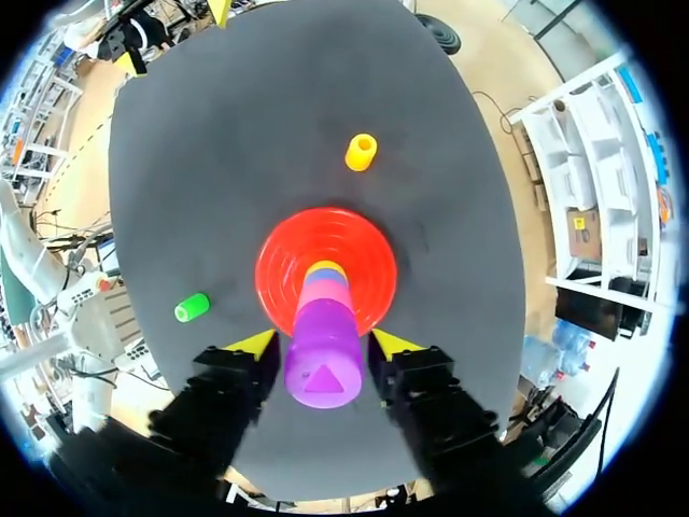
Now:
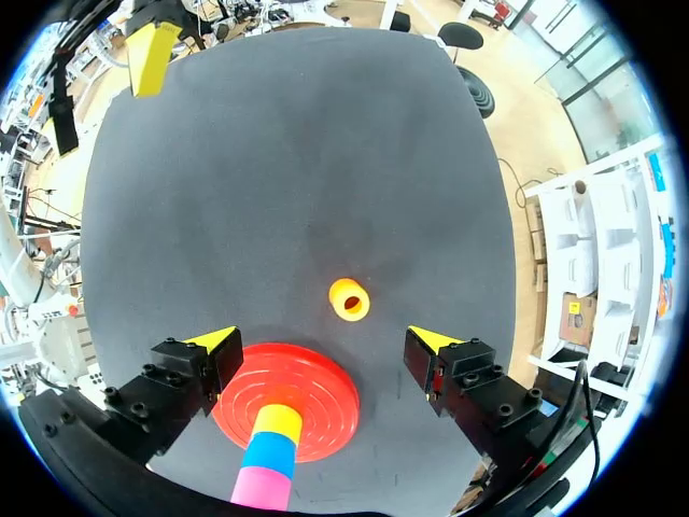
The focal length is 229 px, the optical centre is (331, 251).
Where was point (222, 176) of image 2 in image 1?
[241, 102]
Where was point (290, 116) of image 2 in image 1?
[286, 56]
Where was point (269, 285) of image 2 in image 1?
[295, 164]
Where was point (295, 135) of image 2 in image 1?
[293, 66]
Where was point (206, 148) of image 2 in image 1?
[222, 89]
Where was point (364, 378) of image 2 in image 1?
[391, 231]
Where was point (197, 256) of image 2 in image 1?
[229, 162]
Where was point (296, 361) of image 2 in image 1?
[328, 218]
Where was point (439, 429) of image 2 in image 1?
[475, 291]
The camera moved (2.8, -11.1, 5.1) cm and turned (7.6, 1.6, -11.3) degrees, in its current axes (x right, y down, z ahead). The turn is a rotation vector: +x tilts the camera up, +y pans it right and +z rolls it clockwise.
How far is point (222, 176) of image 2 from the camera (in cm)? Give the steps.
In image 1: (241, 102)
Lens distortion: too large to triangulate
Estimated depth ≈ 22.3 cm
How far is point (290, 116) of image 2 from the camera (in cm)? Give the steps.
In image 1: (286, 56)
Lens distortion: too large to triangulate
Estimated depth ≈ 22.8 cm
